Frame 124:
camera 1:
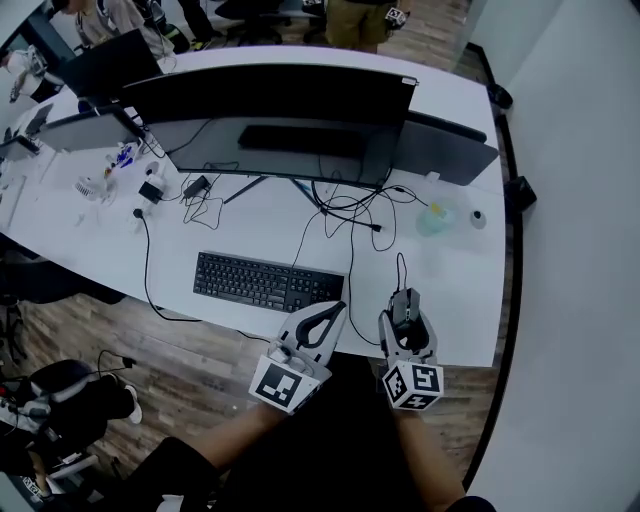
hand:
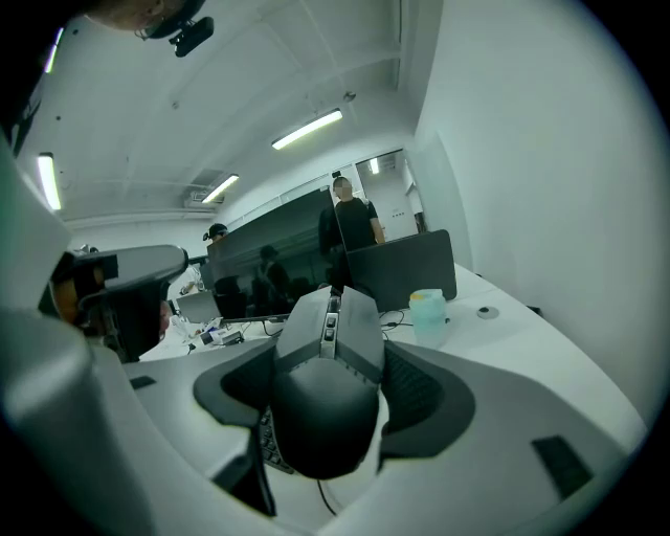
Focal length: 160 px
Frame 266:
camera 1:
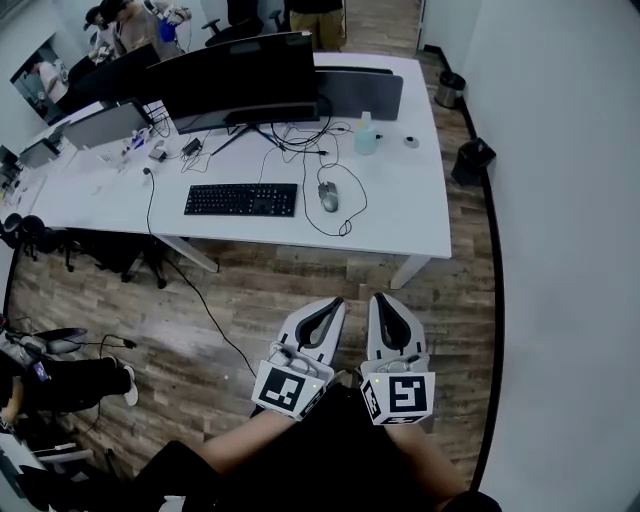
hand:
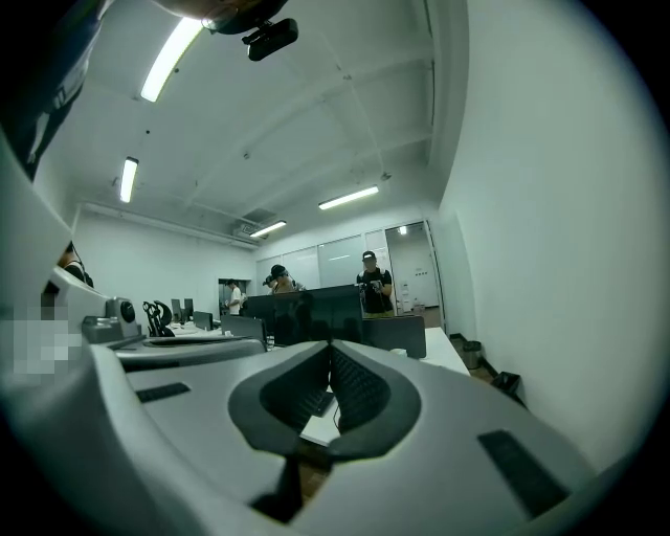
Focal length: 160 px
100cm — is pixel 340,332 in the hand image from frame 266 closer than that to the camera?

yes

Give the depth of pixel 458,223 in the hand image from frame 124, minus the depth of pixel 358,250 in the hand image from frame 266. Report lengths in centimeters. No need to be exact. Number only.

-168

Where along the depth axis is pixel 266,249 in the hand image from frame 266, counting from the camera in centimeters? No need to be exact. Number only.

481

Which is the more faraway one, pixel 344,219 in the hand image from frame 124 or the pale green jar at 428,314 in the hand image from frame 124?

pixel 344,219 in the hand image from frame 124

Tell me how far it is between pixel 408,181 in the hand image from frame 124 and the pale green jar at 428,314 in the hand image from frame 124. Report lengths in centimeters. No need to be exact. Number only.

295

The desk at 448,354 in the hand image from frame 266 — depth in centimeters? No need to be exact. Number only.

69

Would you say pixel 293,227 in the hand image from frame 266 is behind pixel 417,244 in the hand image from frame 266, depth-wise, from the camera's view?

yes

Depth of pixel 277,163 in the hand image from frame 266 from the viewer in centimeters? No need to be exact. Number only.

266

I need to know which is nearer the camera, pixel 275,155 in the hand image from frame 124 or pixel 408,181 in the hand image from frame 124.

pixel 408,181 in the hand image from frame 124

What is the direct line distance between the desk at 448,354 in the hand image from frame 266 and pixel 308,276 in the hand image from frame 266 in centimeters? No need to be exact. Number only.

355

